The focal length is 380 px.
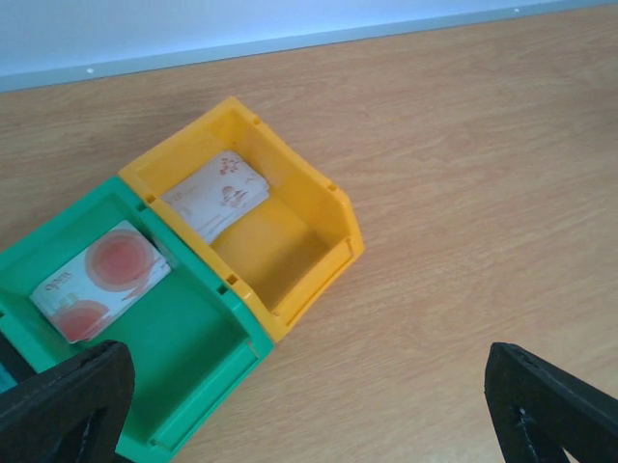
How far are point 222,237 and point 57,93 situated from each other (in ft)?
0.777

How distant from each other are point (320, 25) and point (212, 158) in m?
0.248

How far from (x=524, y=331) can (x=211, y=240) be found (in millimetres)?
325

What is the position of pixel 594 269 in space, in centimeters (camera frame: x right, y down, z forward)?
(32.6, 4.6, 42.2)

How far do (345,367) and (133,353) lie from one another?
183 millimetres

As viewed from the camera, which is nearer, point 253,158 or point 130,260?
point 130,260

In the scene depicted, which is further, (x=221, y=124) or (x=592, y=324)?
(x=592, y=324)

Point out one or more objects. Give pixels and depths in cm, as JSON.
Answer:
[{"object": "green bin", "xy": [192, 357], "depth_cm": 32.1}, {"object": "yellow bin", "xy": [285, 255], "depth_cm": 36.8}]

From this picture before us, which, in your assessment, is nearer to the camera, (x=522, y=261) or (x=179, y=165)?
(x=179, y=165)

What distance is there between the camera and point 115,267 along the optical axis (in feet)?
1.015

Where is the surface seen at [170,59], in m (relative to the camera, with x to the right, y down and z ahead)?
(-0.157, -0.197, 0.436)

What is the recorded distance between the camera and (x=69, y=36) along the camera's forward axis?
0.385 meters

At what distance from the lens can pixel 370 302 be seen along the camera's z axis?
367 millimetres

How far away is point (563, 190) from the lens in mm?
456

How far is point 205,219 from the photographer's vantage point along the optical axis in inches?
13.58

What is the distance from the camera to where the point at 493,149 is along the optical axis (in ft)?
1.510

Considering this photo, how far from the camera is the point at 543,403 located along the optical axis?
7.1 centimetres

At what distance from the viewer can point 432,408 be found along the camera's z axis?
34.1 cm
